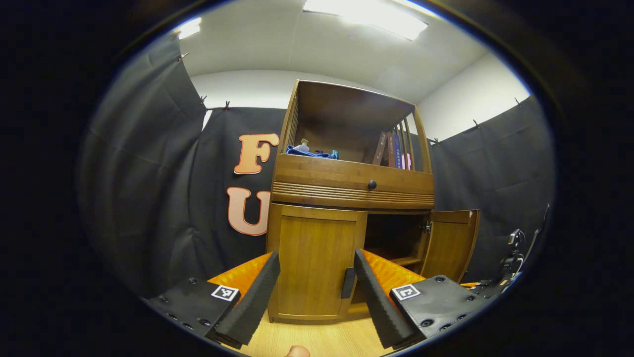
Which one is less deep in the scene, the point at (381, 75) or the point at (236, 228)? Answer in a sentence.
The point at (236, 228) is nearer the lens.
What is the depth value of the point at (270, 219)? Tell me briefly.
39.4 centimeters or so.
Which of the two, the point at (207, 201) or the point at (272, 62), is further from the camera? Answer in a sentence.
I'd go with the point at (272, 62).
